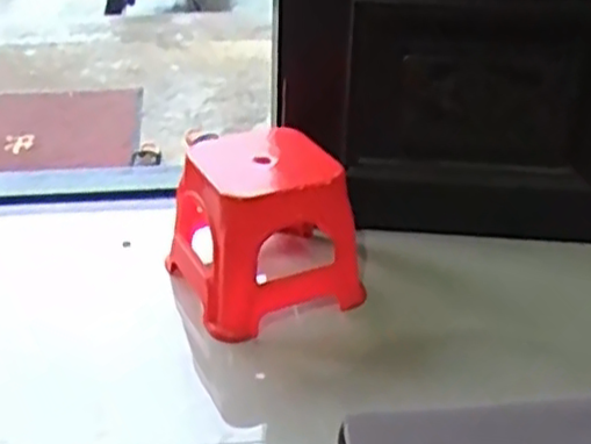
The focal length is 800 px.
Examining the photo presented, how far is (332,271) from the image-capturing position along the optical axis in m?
1.494

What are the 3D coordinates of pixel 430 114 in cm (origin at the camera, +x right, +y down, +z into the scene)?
(27.8, -22.2, 164.9)

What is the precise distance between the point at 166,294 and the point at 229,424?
0.393 m

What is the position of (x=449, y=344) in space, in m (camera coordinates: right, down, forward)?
(0.287, 0.228, 1.486)

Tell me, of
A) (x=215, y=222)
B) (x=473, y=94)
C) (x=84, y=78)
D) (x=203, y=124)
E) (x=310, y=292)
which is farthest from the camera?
(x=84, y=78)

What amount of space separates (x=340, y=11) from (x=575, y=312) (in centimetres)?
70.5

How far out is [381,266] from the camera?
1664 millimetres

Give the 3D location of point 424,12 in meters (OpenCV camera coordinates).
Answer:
(0.240, -0.391, 1.489)

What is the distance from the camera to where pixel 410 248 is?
1.697 m

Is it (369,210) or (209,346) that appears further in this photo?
(369,210)

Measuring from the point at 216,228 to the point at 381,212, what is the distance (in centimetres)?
49.1

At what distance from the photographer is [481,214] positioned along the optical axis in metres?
1.702

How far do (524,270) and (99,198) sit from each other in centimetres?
100.1

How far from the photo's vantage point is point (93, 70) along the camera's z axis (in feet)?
8.833

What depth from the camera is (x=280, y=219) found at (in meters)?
1.380

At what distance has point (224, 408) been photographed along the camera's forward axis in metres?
1.576

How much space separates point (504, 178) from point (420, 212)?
0.616 ft

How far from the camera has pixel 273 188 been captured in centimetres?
140.9

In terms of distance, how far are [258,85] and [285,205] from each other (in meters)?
1.457

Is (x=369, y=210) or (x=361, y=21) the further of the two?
(x=369, y=210)

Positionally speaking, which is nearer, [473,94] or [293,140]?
[293,140]

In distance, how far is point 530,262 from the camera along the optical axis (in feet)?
5.308

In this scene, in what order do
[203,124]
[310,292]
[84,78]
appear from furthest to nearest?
[84,78] > [203,124] > [310,292]
